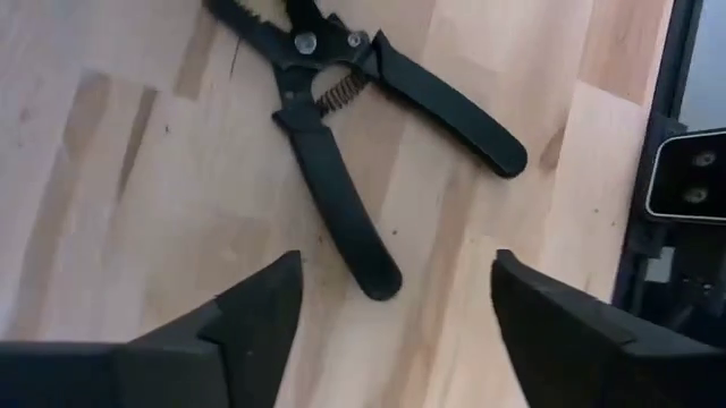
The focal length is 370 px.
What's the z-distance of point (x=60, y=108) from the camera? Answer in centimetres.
14
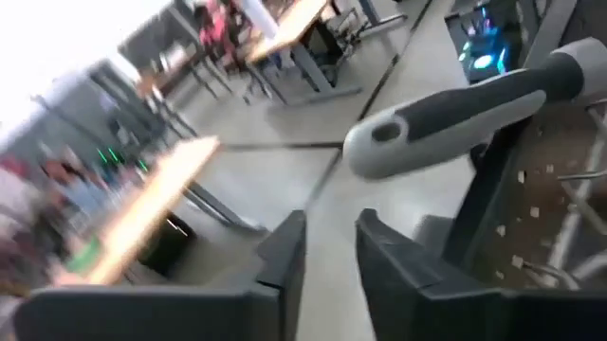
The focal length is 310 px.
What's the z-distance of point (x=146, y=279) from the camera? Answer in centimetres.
280
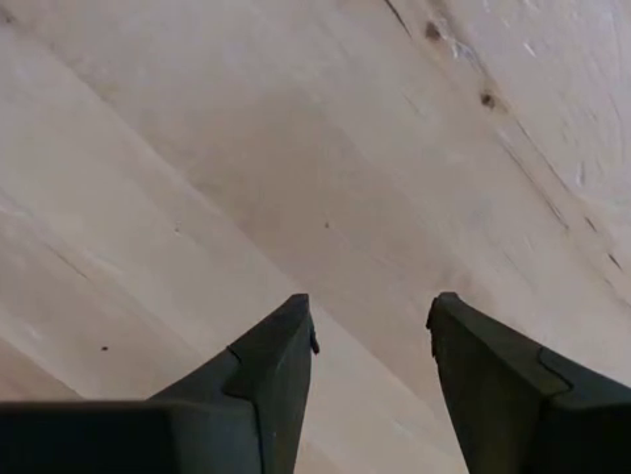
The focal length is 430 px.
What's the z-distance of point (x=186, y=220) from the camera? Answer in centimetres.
14
